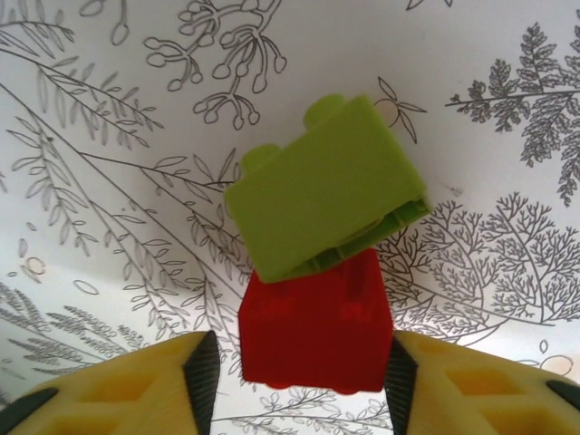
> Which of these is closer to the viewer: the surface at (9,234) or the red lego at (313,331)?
The red lego at (313,331).
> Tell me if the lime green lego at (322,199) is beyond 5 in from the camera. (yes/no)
No.
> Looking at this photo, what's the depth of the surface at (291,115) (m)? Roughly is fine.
0.08 m.
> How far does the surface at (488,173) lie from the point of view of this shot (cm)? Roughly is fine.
9 cm.
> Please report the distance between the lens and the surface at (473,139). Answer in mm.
83 mm.
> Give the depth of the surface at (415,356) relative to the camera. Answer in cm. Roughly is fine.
7 cm.
